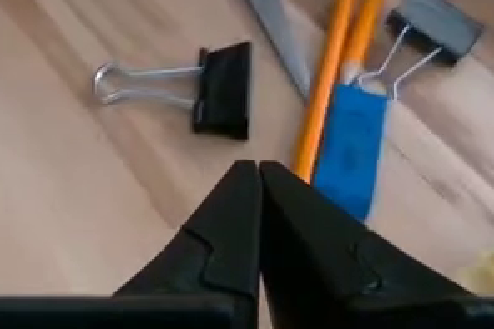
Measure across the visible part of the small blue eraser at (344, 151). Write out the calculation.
True size ≈ 1.9 cm
Endpoints: (321, 146), (378, 158)
Size in pixels = √((378 − 321)² + (158 − 146)²) = 58 px
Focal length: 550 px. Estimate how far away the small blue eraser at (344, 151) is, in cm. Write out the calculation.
Depth = focal length × true size / size in pixels = 550 × 1.9 / 58 = 18.0 cm
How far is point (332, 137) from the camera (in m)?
0.18
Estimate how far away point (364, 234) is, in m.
0.07
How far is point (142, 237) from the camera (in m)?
0.16
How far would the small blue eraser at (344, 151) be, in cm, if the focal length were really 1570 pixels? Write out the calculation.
Depth = focal length × true size / size in pixels = 1570 × 1.9 / 58 = 51.4 cm
